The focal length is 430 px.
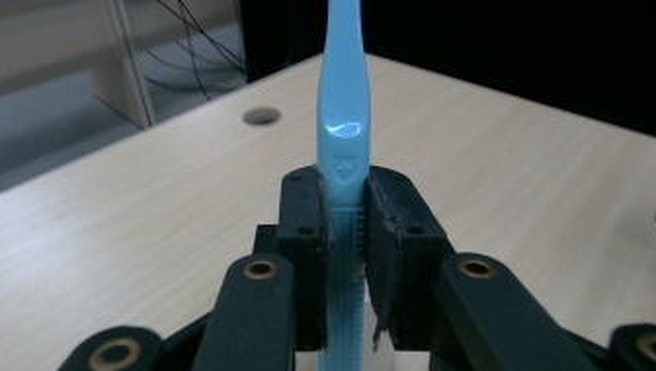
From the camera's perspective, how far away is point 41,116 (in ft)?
5.881

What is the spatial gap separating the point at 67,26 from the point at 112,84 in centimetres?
38.1

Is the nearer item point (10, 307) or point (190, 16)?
point (10, 307)

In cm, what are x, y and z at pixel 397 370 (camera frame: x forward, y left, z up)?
(26.9, -4.3, -11.5)

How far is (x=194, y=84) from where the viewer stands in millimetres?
2000

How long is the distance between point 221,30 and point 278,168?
1563 mm

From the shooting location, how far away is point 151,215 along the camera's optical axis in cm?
38.4

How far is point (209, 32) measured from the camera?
174.6 centimetres

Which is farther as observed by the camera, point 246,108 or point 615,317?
point 246,108

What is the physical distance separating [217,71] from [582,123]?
1.782 m

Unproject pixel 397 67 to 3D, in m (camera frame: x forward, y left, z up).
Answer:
(0.639, -0.104, 0.179)

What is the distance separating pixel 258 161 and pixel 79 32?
1.305 metres

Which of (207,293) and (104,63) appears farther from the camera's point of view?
(104,63)

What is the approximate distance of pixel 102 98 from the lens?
1848 mm

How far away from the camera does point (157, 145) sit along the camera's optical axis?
479mm

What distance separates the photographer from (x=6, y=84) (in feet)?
4.275

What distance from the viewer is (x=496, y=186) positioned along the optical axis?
41.3cm
